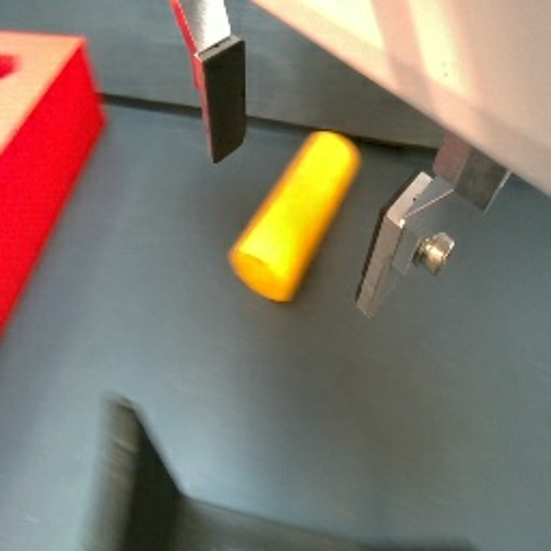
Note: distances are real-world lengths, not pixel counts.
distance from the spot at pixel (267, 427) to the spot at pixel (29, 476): 4.1 inches
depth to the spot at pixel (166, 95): 10.8 inches
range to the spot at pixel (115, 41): 10.8 inches
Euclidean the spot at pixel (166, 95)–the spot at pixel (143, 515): 9.7 inches
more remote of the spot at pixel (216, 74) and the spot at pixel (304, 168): the spot at pixel (304, 168)
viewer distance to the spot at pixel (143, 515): 3.7 inches
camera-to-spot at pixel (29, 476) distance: 5.6 inches
